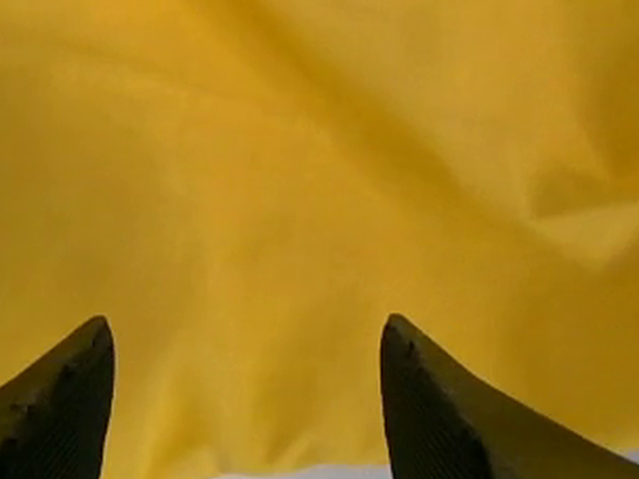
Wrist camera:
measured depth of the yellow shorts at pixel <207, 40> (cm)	22.3
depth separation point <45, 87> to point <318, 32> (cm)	3.1
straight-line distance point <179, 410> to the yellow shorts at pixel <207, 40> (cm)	10.3
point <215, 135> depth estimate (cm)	22.9
